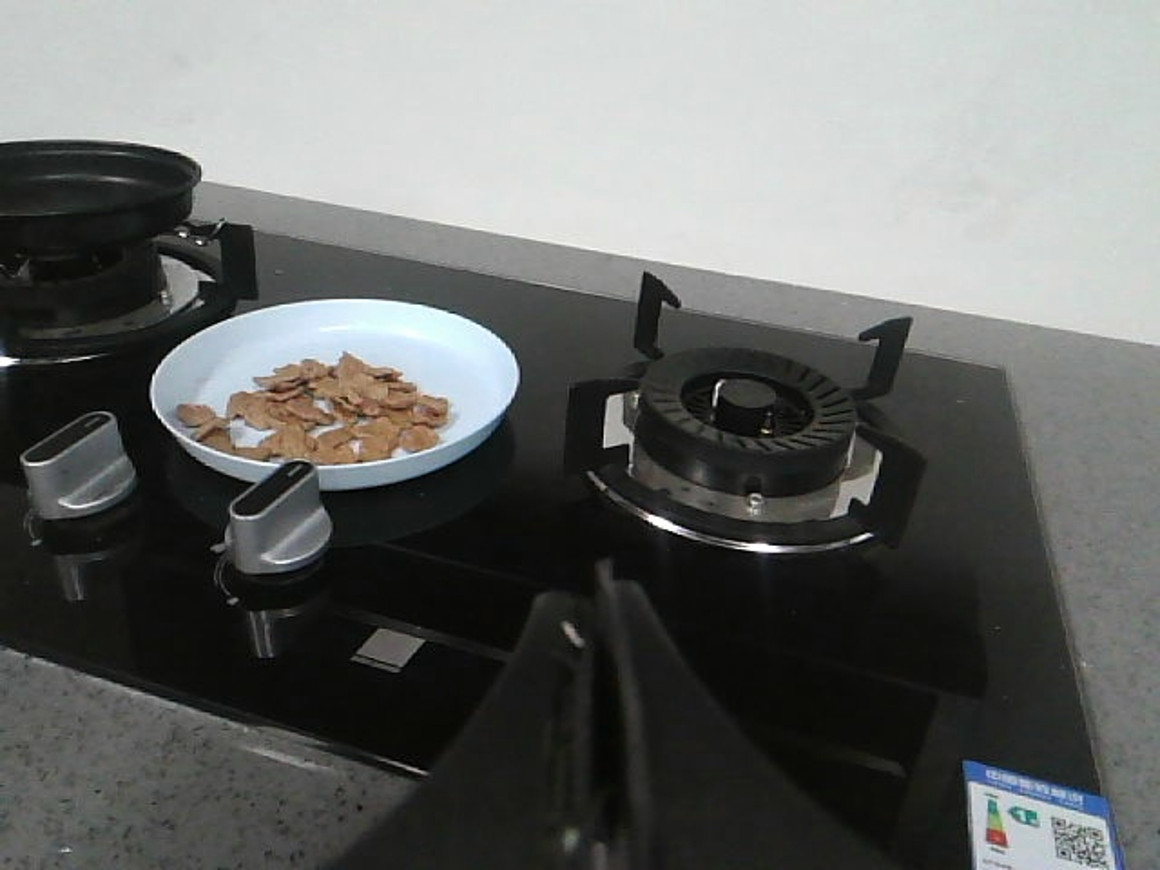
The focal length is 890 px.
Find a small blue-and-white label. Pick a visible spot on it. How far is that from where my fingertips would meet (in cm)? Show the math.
Where the fingertips would meet: at (597, 658), depth ≈ 11.7 cm
Small blue-and-white label: at (1037, 823), depth ≈ 28.7 cm
Ahead = object depth − fingertip depth = 28.7 − 11.7 = 17.0 cm
Right of the fingertips ≈ 14.5 cm
Down from the fingertips ≈ 9.9 cm
Straight-line distance = √(ahead² + right² + down²) = √(17.0² + 14.5² + 9.9²) = 24.4 cm
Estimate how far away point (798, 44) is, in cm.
63.1
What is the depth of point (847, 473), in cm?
43.3
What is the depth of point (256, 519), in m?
0.34
